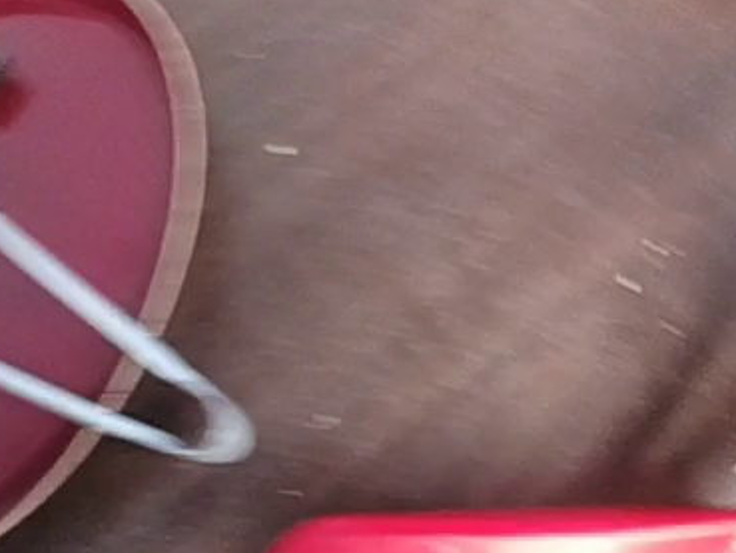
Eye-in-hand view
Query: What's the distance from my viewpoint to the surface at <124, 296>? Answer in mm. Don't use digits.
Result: Two hundred fifty-two millimetres
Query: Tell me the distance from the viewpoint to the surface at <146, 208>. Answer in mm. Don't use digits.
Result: Two hundred sixty-four millimetres
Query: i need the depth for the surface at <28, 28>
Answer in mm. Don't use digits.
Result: Three hundred three millimetres
